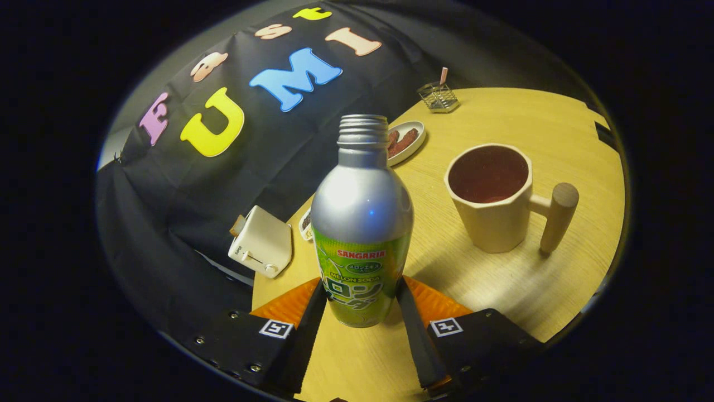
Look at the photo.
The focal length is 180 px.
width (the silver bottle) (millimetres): 54
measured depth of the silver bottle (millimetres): 84
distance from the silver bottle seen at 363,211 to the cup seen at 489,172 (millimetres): 154
